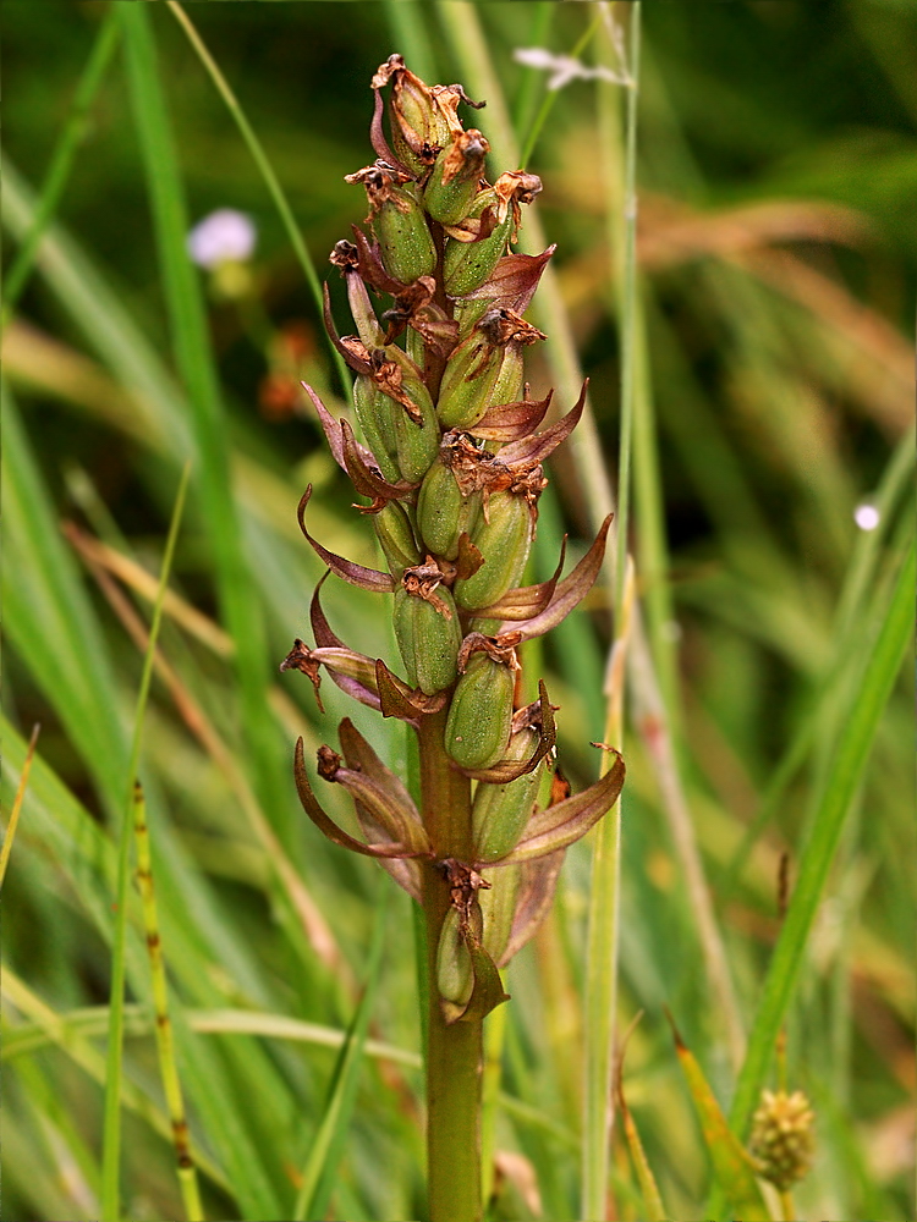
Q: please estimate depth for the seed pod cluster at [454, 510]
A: Around 18.9 cm.
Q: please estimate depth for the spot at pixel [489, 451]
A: Around 19.5 cm.
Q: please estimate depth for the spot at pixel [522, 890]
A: Around 21.3 cm.
